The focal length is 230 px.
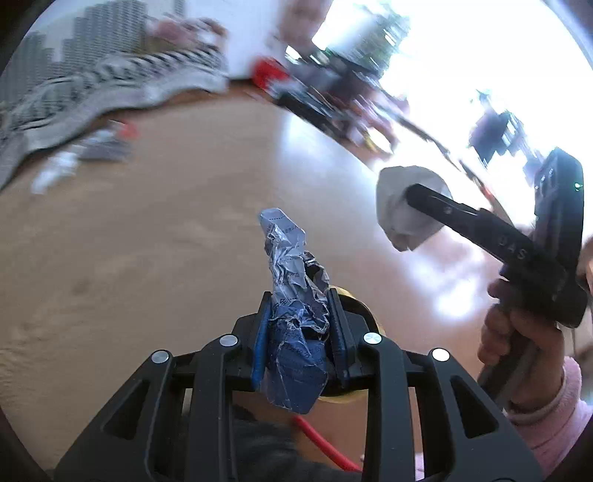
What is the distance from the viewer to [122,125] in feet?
1.106

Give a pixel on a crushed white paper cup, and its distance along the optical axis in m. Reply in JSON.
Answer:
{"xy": [400, 219], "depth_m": 0.171}

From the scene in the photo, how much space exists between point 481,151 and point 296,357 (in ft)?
10.755

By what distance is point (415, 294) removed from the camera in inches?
11.75

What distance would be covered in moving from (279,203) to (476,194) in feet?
10.714

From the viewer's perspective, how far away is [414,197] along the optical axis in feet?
0.517

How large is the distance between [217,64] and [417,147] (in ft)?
8.010

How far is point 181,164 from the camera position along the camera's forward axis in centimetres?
31.8

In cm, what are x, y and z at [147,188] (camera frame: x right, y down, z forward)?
(-21.4, -7.4, 26.9)

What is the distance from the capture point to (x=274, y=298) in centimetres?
10.8

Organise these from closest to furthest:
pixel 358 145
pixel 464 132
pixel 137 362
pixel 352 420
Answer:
pixel 137 362, pixel 352 420, pixel 358 145, pixel 464 132

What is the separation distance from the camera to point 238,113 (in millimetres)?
477

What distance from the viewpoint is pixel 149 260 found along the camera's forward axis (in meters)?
0.214

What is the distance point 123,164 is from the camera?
0.919 feet

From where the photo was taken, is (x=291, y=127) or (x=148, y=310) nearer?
(x=148, y=310)

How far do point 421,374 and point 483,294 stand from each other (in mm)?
464

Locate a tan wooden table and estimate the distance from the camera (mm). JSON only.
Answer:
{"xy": [167, 241], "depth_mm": 235}

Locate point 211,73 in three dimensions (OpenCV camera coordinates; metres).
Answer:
(-0.433, -0.838, 0.859)

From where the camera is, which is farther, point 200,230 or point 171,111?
point 171,111

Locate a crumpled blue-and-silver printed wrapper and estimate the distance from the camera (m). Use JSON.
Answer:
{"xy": [289, 267], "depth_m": 0.122}
